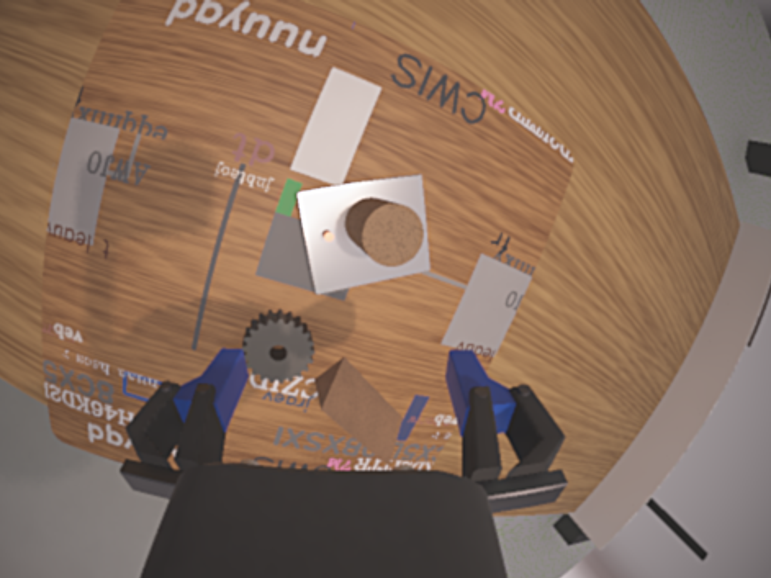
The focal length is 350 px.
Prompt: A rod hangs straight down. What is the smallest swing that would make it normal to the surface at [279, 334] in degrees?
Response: 0

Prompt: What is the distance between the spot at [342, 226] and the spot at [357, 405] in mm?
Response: 146

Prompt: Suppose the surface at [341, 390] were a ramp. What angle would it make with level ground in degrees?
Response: 53

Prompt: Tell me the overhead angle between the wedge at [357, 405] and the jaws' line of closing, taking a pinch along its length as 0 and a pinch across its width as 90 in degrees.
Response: 55

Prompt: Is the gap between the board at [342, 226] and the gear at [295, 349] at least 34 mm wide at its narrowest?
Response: No.

